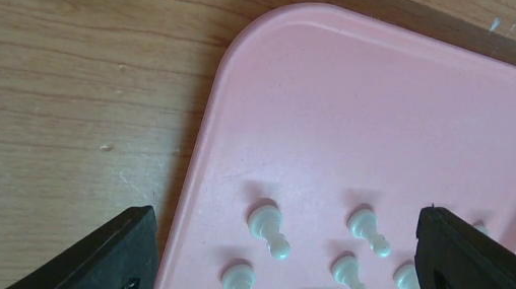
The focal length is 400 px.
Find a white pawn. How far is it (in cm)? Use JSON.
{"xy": [362, 223], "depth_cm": 19.6}
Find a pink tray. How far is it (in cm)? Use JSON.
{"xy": [341, 111], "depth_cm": 17.2}
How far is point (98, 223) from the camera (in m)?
0.155
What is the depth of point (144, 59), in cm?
13.7
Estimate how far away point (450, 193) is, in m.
0.221
